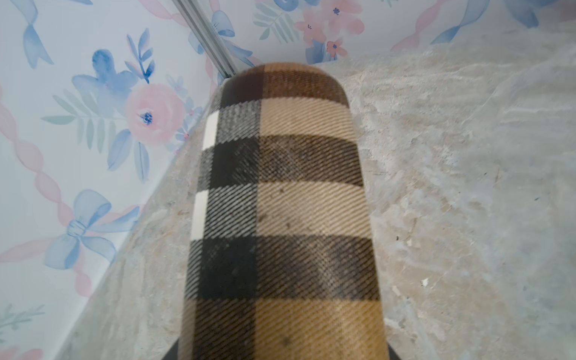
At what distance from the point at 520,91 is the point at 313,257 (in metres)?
0.419

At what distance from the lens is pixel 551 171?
27.8 cm

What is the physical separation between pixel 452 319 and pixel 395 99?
0.985 feet

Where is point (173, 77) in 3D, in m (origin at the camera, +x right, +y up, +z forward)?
(-0.275, 0.228, 0.614)

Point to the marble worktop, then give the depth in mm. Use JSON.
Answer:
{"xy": [493, 196], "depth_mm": 286}

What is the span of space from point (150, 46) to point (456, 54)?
0.592 meters

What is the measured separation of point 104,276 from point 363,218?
1.897ft

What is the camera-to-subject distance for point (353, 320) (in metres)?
0.063

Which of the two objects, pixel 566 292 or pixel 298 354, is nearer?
pixel 298 354

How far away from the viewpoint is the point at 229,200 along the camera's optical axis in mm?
74

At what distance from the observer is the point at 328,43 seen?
0.590 meters

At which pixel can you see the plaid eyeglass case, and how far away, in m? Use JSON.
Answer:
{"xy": [285, 236], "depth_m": 0.068}

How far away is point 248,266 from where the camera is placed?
65 millimetres

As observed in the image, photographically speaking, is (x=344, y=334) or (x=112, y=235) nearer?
(x=344, y=334)

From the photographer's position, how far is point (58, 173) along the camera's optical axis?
440 mm

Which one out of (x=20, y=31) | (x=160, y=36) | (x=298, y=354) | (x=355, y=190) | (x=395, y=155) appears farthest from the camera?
(x=160, y=36)

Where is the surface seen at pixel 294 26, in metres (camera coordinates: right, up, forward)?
(0.013, 0.319, 0.585)

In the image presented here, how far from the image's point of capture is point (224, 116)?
0.094m

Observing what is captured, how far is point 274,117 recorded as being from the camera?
87 mm
